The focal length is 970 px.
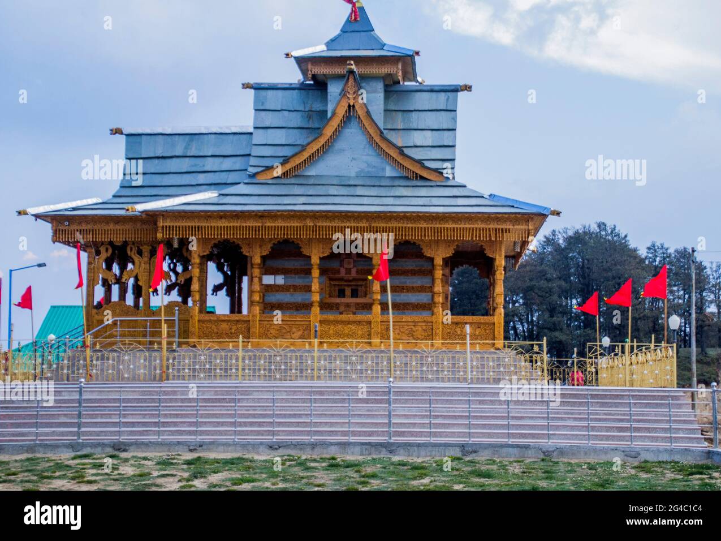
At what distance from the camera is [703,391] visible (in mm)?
19513

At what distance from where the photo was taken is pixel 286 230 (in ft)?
94.0

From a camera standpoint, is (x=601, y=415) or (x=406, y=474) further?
(x=601, y=415)

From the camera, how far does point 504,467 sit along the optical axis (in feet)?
59.2

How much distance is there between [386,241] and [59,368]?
9816mm

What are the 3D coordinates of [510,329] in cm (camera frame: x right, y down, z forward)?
(1086, 428, 7053)

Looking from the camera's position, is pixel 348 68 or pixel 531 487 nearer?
pixel 531 487

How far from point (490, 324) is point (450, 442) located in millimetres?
9751

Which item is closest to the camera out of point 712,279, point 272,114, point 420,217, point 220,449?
point 220,449

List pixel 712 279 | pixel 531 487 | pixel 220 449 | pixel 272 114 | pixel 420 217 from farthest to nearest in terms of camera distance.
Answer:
pixel 712 279 > pixel 272 114 > pixel 420 217 > pixel 220 449 > pixel 531 487

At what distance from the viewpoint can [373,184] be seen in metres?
30.6

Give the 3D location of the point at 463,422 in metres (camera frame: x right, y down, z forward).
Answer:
(2.25, 3.30, 21.18)

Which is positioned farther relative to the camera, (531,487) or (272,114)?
(272,114)

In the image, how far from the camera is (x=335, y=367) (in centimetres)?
2630

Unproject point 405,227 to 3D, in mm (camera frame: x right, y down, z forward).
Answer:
(1330, -1255, 28622)

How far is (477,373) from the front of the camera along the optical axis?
86.4 ft

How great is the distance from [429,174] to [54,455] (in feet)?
50.9

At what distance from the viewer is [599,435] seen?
67.7 ft

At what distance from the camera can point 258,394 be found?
23850 mm

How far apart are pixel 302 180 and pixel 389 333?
5.87 metres

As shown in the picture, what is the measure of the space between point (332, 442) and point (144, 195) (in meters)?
16.2

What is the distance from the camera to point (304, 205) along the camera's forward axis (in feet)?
94.9

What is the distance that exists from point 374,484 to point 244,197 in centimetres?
1512
